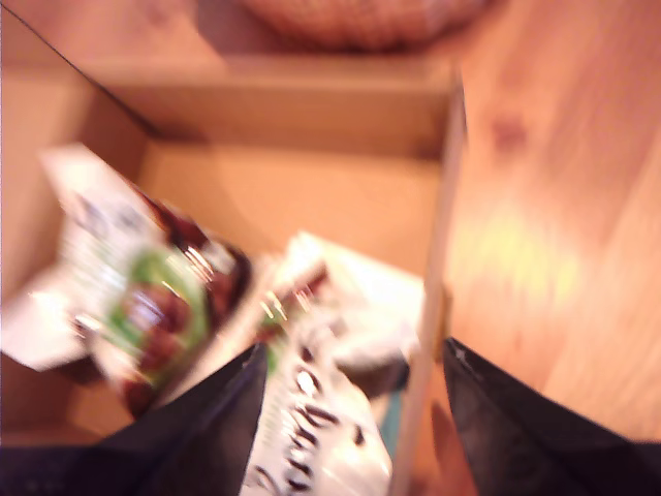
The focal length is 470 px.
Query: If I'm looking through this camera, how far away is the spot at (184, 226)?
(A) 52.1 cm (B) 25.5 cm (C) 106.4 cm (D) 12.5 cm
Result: B
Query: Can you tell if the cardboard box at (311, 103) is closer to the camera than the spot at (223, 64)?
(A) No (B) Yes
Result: B
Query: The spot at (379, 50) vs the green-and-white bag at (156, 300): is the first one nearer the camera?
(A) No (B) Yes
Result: A
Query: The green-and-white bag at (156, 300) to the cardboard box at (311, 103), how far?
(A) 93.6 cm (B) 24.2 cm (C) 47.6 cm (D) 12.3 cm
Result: D
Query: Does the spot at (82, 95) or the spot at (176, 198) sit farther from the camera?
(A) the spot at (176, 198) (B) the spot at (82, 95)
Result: A
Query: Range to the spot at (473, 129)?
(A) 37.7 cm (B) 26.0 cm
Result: B
